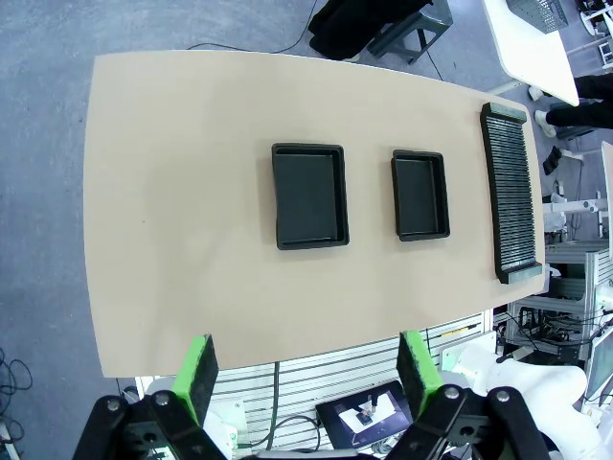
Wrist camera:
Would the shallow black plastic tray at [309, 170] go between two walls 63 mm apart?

No.

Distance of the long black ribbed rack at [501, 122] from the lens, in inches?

32.2 in.

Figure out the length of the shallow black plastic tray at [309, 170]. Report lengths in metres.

0.190 m.

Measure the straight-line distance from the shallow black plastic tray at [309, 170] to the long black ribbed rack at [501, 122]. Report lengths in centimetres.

59.2 cm.

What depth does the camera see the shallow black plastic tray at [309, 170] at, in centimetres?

64.6 cm.

